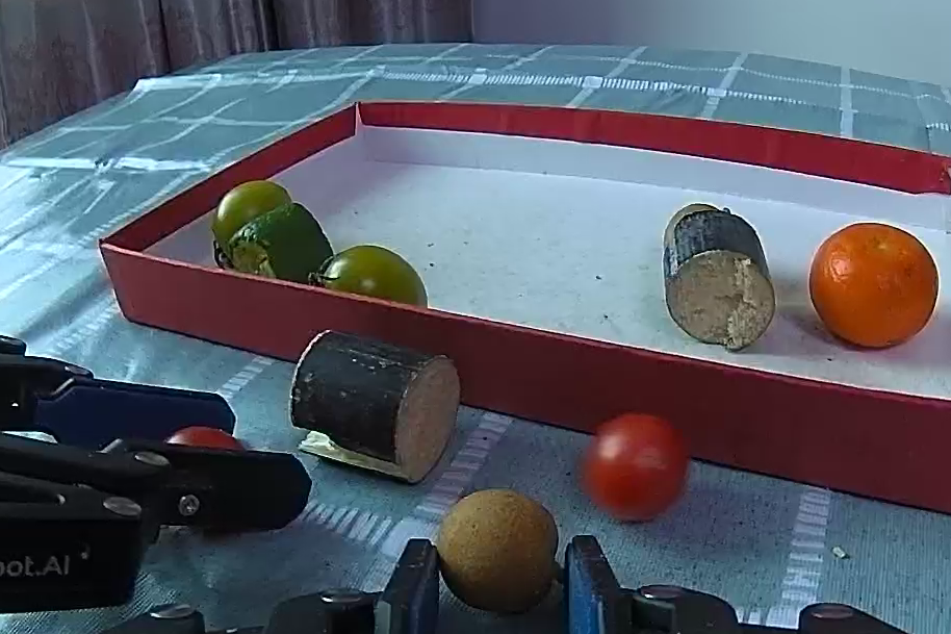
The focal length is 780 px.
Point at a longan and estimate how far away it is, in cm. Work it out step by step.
Pixel: (498, 550)
Endpoints: (497, 488), (497, 614)
Apparent span = 614 - 488 = 126 px
Real span: about 2.3 cm
Distance from the camera = focal length * real span / apparent span = 780 * 2.3 / 126 = 14.2 cm
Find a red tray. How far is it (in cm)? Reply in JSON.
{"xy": [717, 409], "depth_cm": 18.6}
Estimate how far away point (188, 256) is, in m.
0.315
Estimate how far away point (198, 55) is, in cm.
95.9
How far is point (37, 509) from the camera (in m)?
0.111
